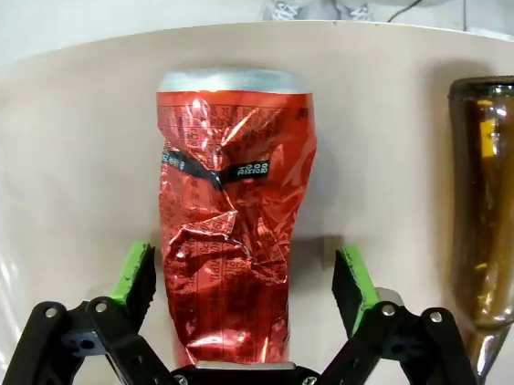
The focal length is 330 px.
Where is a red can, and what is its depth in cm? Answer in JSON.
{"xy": [227, 221], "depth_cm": 9.9}
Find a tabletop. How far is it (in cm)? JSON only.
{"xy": [67, 129], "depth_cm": 13.9}
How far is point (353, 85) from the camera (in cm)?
12.9
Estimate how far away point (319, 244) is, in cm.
14.5
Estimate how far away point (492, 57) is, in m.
0.119
